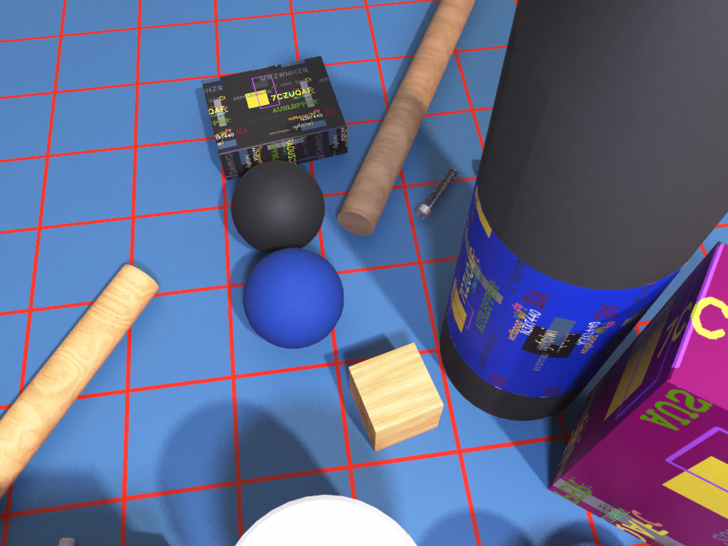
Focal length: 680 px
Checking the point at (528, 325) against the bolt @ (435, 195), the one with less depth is the point at (528, 325).
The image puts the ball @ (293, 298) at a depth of thirty-six centimetres.
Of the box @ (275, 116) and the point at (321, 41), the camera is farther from the point at (321, 41).
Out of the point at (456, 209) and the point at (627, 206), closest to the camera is the point at (627, 206).
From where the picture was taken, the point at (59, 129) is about forty-eight centimetres away.
